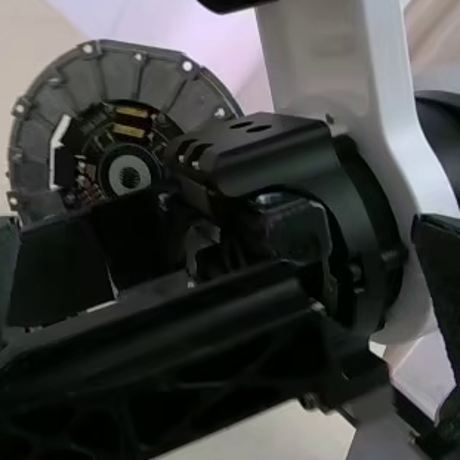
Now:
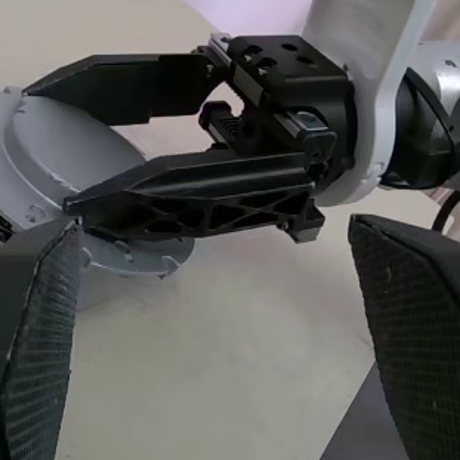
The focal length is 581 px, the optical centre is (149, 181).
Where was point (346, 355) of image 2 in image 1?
out of view
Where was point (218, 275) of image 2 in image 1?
hidden
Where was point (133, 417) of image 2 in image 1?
out of view
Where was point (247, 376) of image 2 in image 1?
out of view
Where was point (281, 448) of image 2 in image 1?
out of view
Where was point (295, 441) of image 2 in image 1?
out of view
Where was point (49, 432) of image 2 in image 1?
on the gripper
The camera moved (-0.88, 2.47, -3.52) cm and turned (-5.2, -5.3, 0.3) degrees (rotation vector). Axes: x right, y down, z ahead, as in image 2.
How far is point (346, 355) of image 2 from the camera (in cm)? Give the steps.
In image 1: out of view, so can't triangulate
Depth ≈ 28.2 cm
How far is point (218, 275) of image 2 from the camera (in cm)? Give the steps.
In image 1: hidden, so can't triangulate
Depth ≈ 27.4 cm
